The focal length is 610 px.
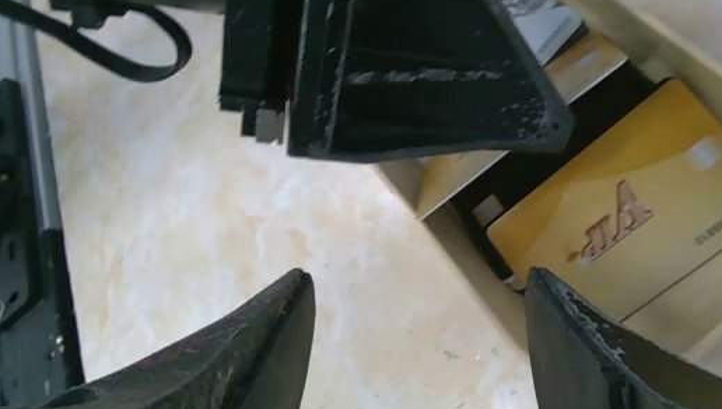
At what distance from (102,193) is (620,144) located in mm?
334

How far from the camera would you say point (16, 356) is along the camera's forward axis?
42.6cm

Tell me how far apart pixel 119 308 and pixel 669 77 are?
0.33 metres

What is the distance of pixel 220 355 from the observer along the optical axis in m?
0.09

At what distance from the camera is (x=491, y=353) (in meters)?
0.23

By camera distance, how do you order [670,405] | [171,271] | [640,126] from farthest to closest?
1. [171,271]
2. [640,126]
3. [670,405]

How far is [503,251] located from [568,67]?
7.2cm

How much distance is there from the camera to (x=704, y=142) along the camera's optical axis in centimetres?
18.5

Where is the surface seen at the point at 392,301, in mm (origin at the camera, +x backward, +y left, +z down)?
(-262, -14, 42)

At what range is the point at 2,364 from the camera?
0.43 meters

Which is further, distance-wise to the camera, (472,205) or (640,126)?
(472,205)

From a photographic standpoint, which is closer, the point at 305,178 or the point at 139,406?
the point at 139,406

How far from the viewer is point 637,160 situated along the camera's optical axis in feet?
0.64

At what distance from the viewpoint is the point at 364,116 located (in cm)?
16.1

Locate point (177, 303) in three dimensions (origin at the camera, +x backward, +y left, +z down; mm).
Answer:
(-347, 100, 54)

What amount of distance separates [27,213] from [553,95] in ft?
1.31

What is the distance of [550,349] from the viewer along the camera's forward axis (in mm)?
116

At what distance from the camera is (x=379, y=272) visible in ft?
0.88

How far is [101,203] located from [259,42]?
313 mm

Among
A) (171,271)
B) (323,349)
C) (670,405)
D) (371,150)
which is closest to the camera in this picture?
(670,405)

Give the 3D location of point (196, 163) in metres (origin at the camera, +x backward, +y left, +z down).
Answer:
(-0.362, 0.093, -0.024)

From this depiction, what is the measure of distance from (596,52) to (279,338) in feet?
0.53

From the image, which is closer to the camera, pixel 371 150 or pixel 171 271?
pixel 371 150
